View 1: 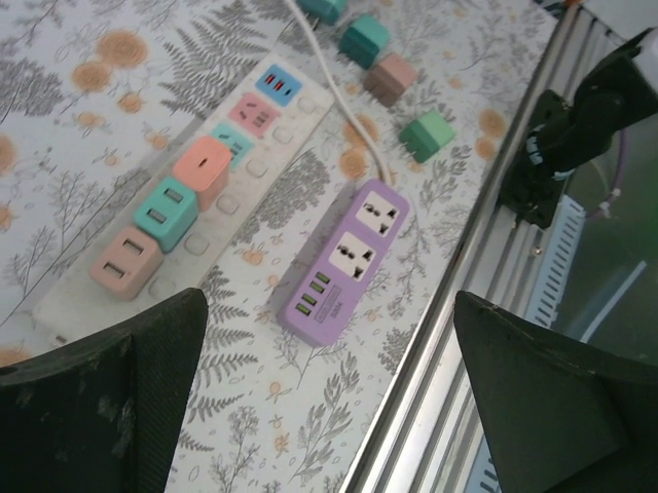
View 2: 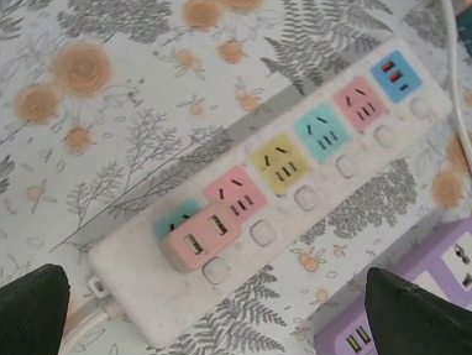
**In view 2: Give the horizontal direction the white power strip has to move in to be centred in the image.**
left

